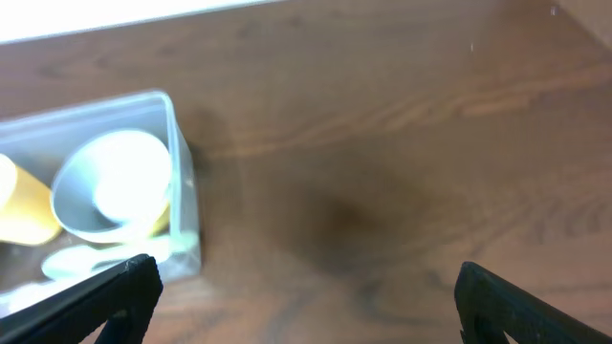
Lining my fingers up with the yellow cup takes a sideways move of 27.7 cm left.
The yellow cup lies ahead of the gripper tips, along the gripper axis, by 18.5 cm.
